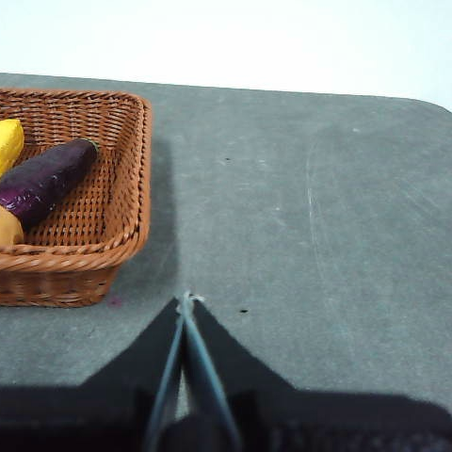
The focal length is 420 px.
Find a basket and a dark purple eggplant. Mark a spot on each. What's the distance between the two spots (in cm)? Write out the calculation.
Basket: at (70, 258), depth ≈ 23.2 cm
Dark purple eggplant: at (29, 190), depth ≈ 31.3 cm
Gap in the image plane ≈ 6.8 cm
Depth gap = 31.3 - 23.2 = 8.1 cm
Total distance = sqrt(gap in the image plane^2 + depth gap^2) = sqrt(6.8^2 + 8.1^2) = 10.6 cm
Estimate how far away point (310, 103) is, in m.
0.681
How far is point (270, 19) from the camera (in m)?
0.650
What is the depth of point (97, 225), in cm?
35.5
